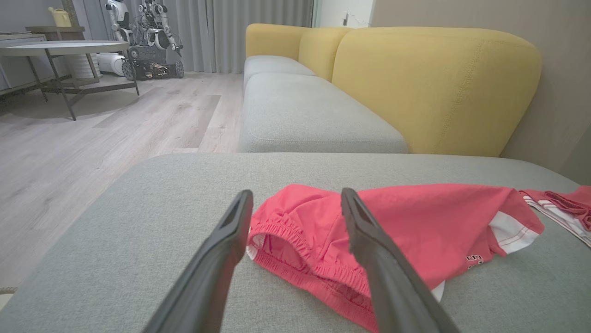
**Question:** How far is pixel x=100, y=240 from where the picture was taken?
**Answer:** 28.4 cm.

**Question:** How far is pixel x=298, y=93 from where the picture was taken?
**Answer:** 103.2 cm.

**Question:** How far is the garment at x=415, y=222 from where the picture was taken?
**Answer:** 27.8 cm.

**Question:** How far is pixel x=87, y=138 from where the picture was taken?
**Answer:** 130.8 cm.

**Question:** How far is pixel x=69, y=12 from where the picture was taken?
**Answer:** 221.3 cm.

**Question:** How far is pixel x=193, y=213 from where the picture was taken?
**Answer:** 32.8 cm.

